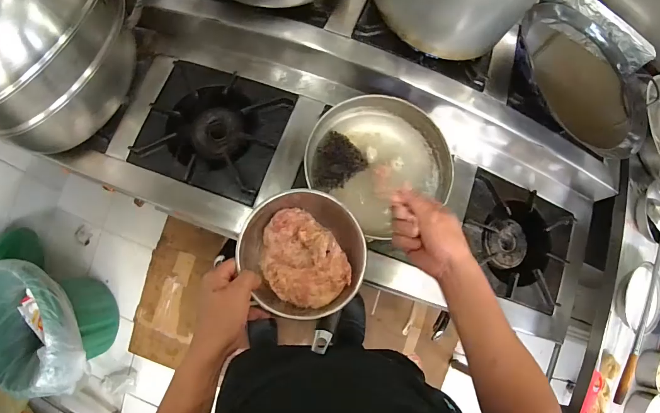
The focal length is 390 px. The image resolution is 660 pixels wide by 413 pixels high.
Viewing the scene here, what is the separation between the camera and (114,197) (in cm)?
121.8

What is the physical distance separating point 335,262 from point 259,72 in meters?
0.480

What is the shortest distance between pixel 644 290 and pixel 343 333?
3.018ft

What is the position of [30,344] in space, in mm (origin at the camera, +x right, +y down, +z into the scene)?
(-941, 401, 877)

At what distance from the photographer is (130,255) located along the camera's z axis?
126.6 centimetres

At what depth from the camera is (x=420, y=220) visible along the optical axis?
0.477 metres

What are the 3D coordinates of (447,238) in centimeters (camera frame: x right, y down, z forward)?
(14.4, 3.8, 46.0)

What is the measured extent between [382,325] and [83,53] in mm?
1228

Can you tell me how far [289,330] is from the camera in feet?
4.002

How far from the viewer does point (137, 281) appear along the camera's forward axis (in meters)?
1.251

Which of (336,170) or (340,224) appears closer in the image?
(340,224)

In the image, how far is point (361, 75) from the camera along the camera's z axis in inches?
31.56

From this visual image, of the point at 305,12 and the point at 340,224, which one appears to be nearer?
the point at 340,224

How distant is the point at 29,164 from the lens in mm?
1148

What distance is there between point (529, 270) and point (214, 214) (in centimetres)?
69.3

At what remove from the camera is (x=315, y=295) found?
0.496 metres

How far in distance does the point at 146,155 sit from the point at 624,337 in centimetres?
113.1

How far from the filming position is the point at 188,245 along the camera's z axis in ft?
4.400

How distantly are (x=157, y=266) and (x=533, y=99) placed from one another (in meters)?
1.311

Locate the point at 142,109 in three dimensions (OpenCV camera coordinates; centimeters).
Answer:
(-40.8, -21.9, 75.4)
